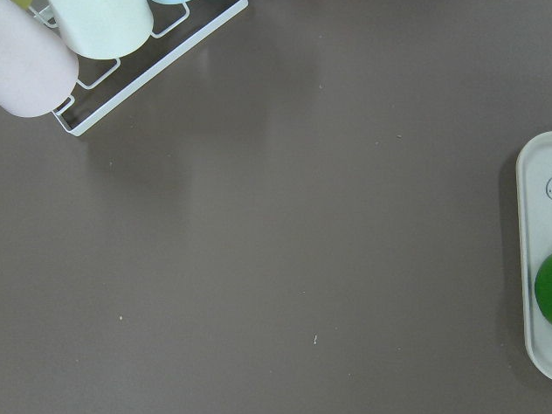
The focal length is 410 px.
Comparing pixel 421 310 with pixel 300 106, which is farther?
pixel 300 106

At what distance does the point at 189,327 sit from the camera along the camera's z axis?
38.4 cm

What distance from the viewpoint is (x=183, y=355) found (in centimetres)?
38.2

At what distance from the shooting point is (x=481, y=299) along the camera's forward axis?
36.3 cm

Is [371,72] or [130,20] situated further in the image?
[371,72]

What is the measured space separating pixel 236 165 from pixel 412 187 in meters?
0.17

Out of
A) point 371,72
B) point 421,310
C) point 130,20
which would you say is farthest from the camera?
point 371,72

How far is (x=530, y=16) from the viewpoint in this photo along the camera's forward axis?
15.33 inches

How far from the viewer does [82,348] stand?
0.39m

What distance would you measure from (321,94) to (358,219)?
0.13 meters

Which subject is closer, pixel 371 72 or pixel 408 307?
pixel 408 307

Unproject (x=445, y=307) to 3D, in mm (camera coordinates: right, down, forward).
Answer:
(153, 90, 365)

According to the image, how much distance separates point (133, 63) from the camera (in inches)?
16.41

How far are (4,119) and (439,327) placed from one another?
0.48 metres

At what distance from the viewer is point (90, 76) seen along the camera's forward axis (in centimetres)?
41.7

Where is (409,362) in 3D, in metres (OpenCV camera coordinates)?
(0.119, 0.140, 0.363)

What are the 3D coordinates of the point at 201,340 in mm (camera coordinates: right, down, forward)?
(-70, 125, 382)

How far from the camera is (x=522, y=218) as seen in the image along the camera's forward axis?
362mm

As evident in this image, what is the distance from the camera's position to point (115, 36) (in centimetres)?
32.1

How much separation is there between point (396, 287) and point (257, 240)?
136 millimetres

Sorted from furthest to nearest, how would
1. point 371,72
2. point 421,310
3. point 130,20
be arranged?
point 371,72 > point 421,310 > point 130,20

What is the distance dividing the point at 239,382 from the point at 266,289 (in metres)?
0.09

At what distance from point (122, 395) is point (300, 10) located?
413 mm
